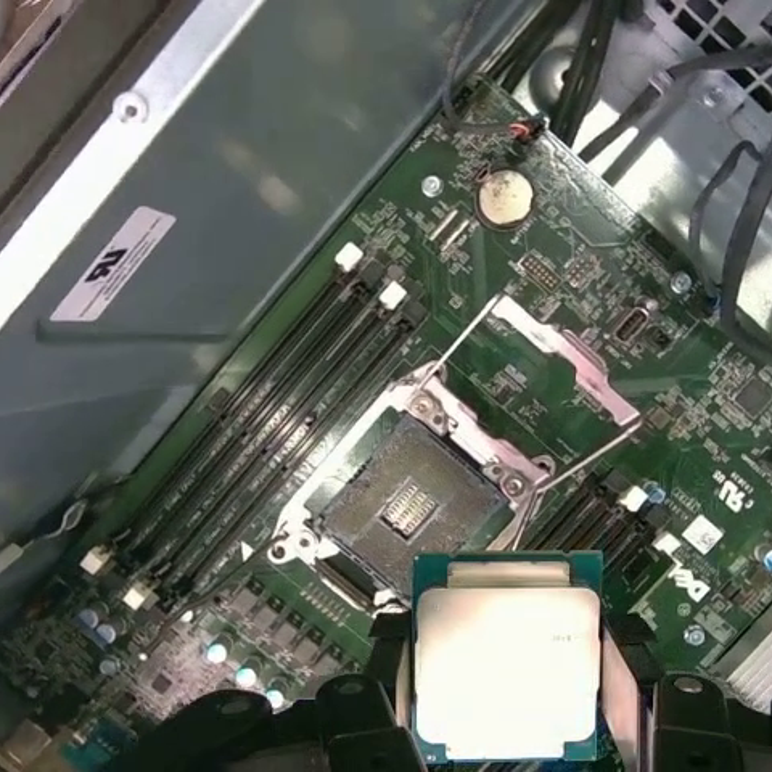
(1) When the cpu is the comparison point, does the round silver coin battery sit closer to the camera or farther from it?
A. closer
B. farther
Solution: B. farther
(2) With the square black-framed socket as the destination, does the cpu travel closer to the camera or farther from the camera?
A. farther
B. closer
Solution: A. farther
(3) Considering only the image's vertical axis, to reach the round silver coin battery, which way does the square black-framed socket need to move?
A. up
B. down
Solution: A. up
